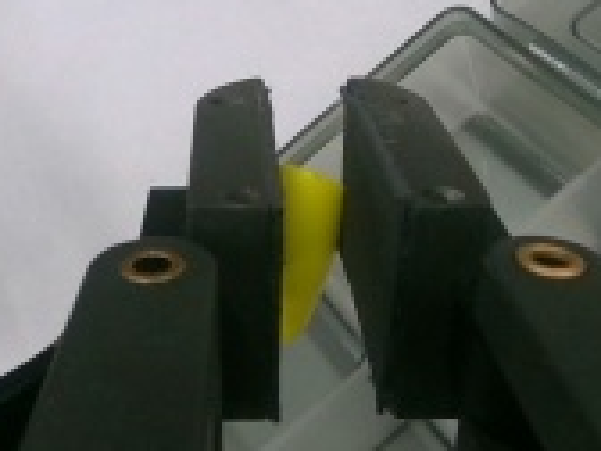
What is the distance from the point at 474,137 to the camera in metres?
0.20

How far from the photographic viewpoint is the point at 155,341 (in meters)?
0.06

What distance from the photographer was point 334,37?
9.13 inches

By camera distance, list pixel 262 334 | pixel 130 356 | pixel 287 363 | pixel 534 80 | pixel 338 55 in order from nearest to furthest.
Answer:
pixel 130 356 < pixel 262 334 < pixel 534 80 < pixel 287 363 < pixel 338 55

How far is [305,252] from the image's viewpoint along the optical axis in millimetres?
96

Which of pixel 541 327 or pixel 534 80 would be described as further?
pixel 534 80

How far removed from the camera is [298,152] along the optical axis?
17.4cm

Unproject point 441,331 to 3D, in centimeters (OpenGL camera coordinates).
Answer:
(1.5, -1.1, -8.3)

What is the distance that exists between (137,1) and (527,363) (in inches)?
9.13

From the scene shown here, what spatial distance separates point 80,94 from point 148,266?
0.644 ft

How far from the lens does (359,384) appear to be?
0.488ft

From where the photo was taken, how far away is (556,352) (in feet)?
0.21

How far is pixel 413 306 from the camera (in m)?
0.08

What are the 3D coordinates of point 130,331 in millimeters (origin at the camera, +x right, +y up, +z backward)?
(-14, -9, -65)

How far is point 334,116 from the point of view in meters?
0.17

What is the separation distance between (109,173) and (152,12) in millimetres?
62

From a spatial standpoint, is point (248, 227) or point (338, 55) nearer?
point (248, 227)

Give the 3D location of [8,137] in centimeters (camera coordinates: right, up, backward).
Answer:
(-10.0, 3.0, -25.9)

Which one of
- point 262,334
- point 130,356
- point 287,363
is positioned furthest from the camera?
point 287,363

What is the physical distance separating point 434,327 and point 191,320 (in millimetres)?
28

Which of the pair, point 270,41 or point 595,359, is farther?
point 270,41

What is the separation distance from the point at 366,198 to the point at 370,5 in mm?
156

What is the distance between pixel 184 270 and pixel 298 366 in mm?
124
